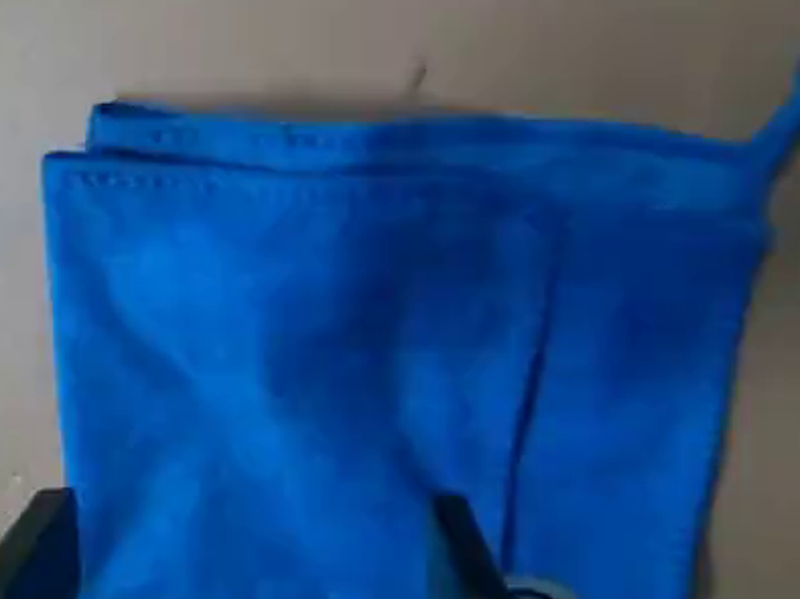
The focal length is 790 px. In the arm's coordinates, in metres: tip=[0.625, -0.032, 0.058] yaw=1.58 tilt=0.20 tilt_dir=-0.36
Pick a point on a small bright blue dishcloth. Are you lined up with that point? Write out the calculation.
Small bright blue dishcloth: pixel (325, 325)
Spot straight below the gripper: (276, 413)
Offset right in the picture ≈ 0.012 m
Offset up in the picture ≈ 0.024 m
Picture right, in the arm's axes = (cos(yaw), sin(yaw)) = (cos(1.58), sin(1.58)) = (-0.009, 1.000)
Picture up, in the arm's axes = (-sin(yaw), cos(yaw)) = (-1.000, -0.009)
Move = offset right * picture right + offset up * picture up = 0.012 * (-0.009, 1.000) + 0.024 * (-1.000, -0.009) = (-0.024, 0.012) m
New position = tip + move = (0.625, -0.032) + (-0.024, 0.012) = (0.601, -0.020) m
Distance to move = sqrt((-0.024)^2 + 0.012^2) = 0.027 m
Lined up (within 0.02 m)? 0.027 >= 0.02, so no
